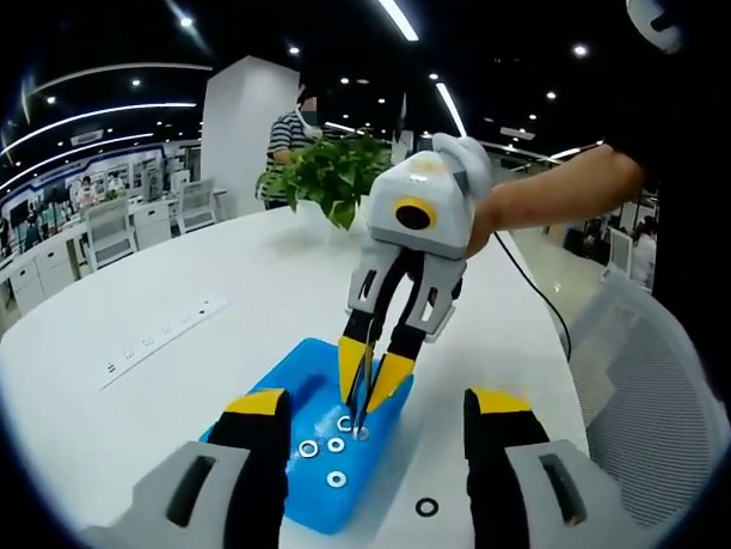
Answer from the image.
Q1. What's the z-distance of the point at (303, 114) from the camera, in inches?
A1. 51.2 inches

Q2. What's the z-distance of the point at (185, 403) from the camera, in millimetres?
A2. 204 millimetres

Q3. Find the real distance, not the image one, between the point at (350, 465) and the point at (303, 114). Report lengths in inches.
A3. 65.1 inches

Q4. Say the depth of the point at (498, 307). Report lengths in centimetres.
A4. 44.4 centimetres

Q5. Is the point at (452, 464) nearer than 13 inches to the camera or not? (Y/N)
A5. Y

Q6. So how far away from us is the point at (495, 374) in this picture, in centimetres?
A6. 28.2 centimetres

